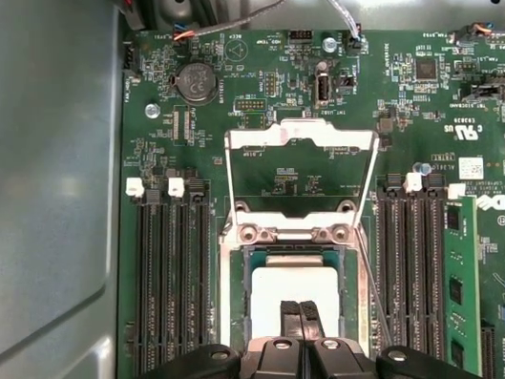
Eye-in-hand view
Tell me how wide the coin battery at <198, 82> is.
A. 5 millimetres
B. 21 millimetres
C. 10 millimetres
B
Which is at less depth: the green memory stick at <456, 286> or the cpu cover at <302, 128>?
A. the green memory stick
B. the cpu cover
B
Straight-line distance, the coin battery at <198, 82> to the cpu cover at <302, 128>?
A. 78 millimetres
B. 141 millimetres
A
